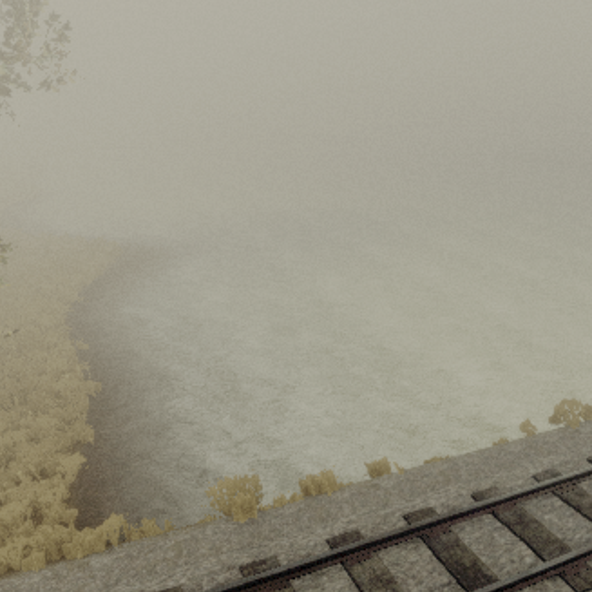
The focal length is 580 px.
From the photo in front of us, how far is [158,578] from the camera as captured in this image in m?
8.33

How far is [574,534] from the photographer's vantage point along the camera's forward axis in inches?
345

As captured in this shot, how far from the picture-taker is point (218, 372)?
1689cm

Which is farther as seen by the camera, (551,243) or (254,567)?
(551,243)

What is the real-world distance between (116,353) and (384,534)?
11.7 m

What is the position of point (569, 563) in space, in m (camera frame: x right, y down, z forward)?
(4.11, 4.02, 8.05)

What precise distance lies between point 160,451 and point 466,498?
264 inches

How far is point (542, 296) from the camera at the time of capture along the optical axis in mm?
25062

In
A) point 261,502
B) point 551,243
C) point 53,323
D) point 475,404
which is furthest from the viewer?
point 551,243

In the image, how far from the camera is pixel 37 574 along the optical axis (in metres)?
8.65

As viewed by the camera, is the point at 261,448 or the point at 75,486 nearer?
the point at 75,486

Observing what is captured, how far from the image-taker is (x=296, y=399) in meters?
15.4

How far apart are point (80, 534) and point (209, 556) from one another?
86.9 inches

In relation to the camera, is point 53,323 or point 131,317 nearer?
point 53,323

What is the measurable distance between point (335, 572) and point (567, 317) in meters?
17.9

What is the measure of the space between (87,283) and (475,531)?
784 inches

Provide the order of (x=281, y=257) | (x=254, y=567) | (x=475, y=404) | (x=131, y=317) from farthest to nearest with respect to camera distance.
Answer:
(x=281, y=257)
(x=131, y=317)
(x=475, y=404)
(x=254, y=567)

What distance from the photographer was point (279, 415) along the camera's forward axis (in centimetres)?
1452

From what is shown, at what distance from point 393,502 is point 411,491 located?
1.58 ft

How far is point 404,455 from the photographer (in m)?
12.9
